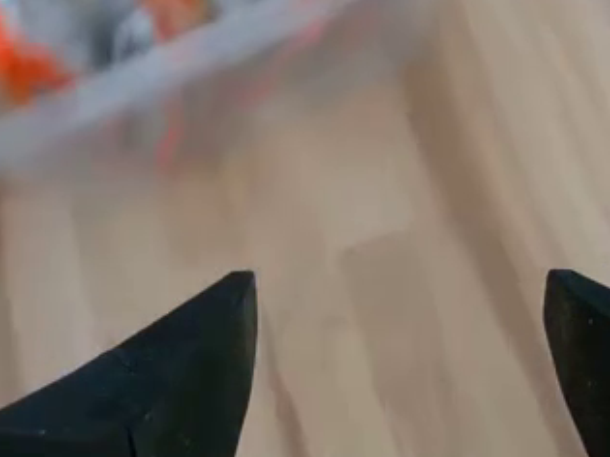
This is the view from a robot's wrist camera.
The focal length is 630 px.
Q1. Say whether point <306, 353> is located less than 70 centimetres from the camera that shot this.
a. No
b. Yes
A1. b. Yes

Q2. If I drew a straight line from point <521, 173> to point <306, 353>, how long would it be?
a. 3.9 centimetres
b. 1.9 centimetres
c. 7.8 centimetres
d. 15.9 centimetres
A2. d. 15.9 centimetres

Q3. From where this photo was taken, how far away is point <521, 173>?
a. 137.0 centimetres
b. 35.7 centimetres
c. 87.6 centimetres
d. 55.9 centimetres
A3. b. 35.7 centimetres

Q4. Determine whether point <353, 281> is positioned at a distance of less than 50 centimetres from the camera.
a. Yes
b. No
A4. a. Yes

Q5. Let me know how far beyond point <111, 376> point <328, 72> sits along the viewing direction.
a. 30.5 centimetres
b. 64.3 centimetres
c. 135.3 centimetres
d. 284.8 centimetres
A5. a. 30.5 centimetres

